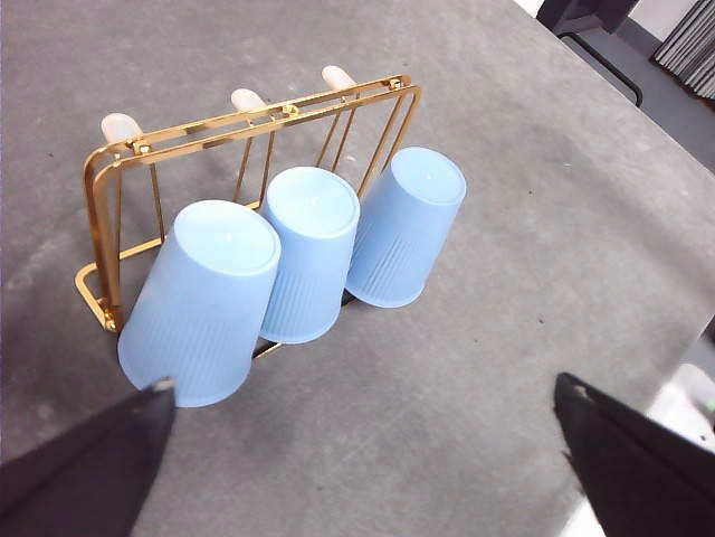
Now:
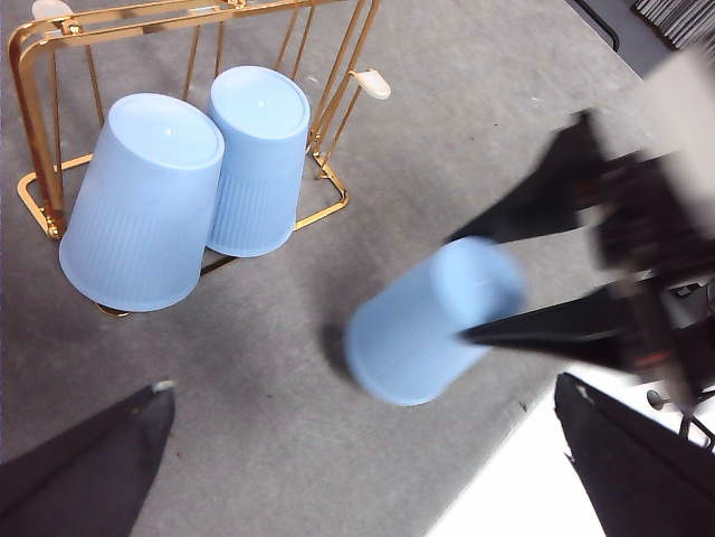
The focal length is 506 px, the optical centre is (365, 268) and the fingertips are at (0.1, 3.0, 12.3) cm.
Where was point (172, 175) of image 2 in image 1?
[232, 281]
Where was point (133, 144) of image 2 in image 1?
[196, 253]
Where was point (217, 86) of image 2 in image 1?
[272, 189]
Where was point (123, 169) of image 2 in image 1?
[186, 277]
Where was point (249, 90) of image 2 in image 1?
[302, 190]
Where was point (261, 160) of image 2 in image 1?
[313, 256]
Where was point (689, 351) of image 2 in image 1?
out of view
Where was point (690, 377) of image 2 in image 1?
out of view
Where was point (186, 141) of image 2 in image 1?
[244, 246]
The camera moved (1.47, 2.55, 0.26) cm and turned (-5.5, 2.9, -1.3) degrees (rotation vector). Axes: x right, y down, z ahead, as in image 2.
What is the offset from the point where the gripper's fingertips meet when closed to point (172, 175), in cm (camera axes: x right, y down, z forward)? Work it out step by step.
Same point in image 1: (232, 281)
Lens distortion: small
Without the rotation = (232, 281) rotated by (5.5, -2.9, 1.3) degrees = (204, 229)
Disparity in y = 229 − 175 = 54 px
Pixels from centre = 229 − 268 = -39 px
Depth = (focal length × move down − pixels from centre × move ahead) / disparity = (506 × 2.55 − (-39) × 0.26) / 54 = (1290.3 − (-10.14)) / 54 = 1300.44 / 54 = 24.1 cm
Right of the camera = (x − centre x) × depth / focal length = (172 − 365) × 24.1 / 506 = -9.2 cm
Down from the camera = (y − centre y) × depth / focal length = (175 − 268) × 24.1 / 506 = -4.4 cm
From the fingertips = (right, down, depth) − fingertips = (-9.2, -4.4, 24.1) − (0.1, 3.0, 12.3) = (-9.3, -7.4, 11.8) cm
Between the fingers? no
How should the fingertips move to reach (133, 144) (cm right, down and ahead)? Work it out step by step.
Same point in image 1: (196, 253)
Lens distortion: small
Without the rotation = (196, 253) rotated by (5.5, -2.9, 1.3) degrees = (166, 199)
Disparity in y = 199 − 144 = 55 px
Pixels from centre = 199 − 268 = -69 px
Depth = (focal length × move down − pixels from centre × move ahead) / disparity = (506 × 2.55 − (-69) × 0.26) / 55 = (1290.3 − (-17.94)) / 55 = 1308.24 / 55 = 23.8 cm
Right of the camera = (x − centre x) × depth / focal length = (133 − 365) × 23.8 / 506 = -10.9 cm
Down from the camera = (y − centre y) × depth / focal length = (144 − 268) × 23.8 / 506 = -5.8 cm
From the fingertips = (right, down, depth) − fingertips = (-10.9, -5.8, 23.8) − (0.1, 3.0, 12.3) = (-11.0, -8.8, 11.5) cm
Between the fingers? no
